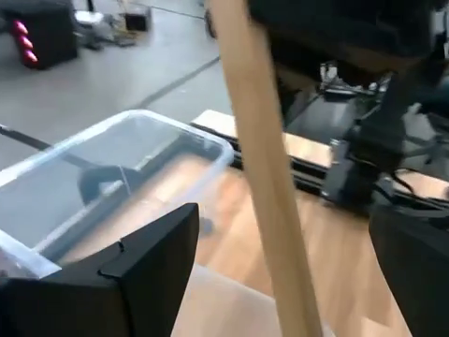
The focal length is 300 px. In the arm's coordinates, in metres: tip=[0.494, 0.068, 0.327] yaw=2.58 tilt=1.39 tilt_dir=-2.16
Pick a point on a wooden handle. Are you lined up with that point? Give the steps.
Wooden handle: at (266, 168)
Where the gripper would land if lowered straight down: (283, 238)
Offset right in the picture ≈ -0.010 m
Offset up in the picture ≈ 0.012 m
Picture right, in the arm's axes = (cos(yaw), sin(yaw)) = (cos(2.58), sin(2.58)) = (-0.846, 0.533)
Picture up, in the arm's axes = (-sin(yaw), cos(yaw)) = (-0.533, -0.846)
Move = offset right × picture right + offset up × picture up = -0.010 × (-0.846, 0.533) + 0.012 × (-0.533, -0.846) = (0.002, -0.015) m
Target = tip + move = (0.494, 0.068) + (0.002, -0.015) = (0.496, 0.053) m
Distance to move = √(0.002² + (-0.015)²) = 0.015 m
Lined up (within 0.02 m)? 0.015 < 0.02, so yes
